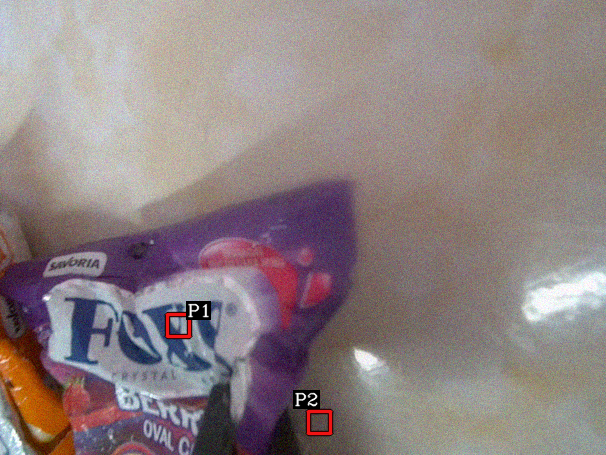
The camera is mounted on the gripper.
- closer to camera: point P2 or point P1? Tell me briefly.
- Should be point P1.
